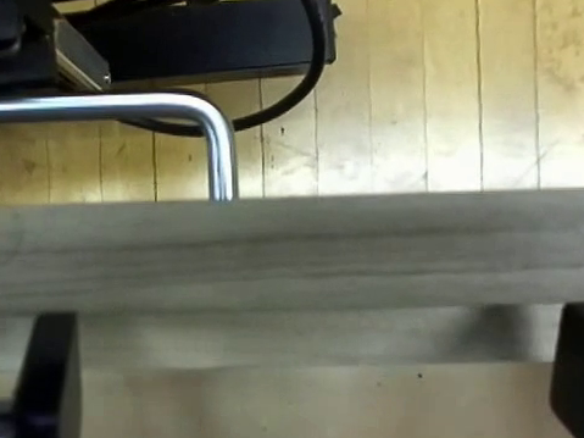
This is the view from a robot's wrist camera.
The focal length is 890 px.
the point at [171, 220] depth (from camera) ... 0.157m.
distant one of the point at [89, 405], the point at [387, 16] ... The point at [387, 16].
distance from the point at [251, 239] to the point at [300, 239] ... 0.009m.
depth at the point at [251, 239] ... 0.158m.
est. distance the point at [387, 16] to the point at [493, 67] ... 0.123m.
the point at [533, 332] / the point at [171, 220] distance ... 0.073m.
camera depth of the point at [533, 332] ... 0.179m.
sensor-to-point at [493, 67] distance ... 0.987m.
